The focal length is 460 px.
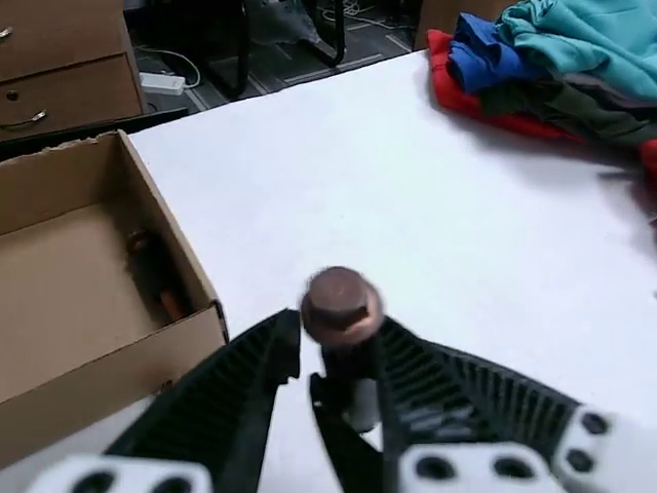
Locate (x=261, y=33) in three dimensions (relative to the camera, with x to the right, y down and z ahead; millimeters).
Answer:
(-323, -1015, 2217)

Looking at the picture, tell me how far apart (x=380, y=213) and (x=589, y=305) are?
0.153 meters

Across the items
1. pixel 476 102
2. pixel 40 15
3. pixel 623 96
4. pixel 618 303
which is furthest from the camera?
pixel 40 15

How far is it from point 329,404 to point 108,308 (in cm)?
19.4

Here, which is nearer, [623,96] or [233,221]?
[233,221]

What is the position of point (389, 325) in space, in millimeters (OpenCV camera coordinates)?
(16, 20, 120)

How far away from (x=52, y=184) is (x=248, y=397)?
0.272 metres

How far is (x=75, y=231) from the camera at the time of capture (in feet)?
1.022

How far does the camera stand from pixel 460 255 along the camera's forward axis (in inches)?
12.86

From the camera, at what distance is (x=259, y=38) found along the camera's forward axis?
218.4 cm

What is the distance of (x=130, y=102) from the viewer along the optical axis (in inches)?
47.70

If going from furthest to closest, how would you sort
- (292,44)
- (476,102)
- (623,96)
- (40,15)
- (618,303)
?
(292,44) → (40,15) → (476,102) → (623,96) → (618,303)

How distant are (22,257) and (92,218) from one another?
0.159 ft

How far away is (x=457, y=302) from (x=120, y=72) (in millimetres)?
1118

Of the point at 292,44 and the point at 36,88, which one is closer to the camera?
the point at 36,88

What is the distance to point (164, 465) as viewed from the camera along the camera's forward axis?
0.243 feet

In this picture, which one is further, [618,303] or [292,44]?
[292,44]

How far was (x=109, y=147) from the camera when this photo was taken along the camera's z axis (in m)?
0.305

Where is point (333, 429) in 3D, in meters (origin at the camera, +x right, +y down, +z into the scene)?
(0.001, 0.053, 0.134)

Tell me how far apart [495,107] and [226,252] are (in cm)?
27.5

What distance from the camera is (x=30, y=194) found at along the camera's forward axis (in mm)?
297

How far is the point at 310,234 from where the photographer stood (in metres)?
0.331

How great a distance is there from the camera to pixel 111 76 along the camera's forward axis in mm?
1127
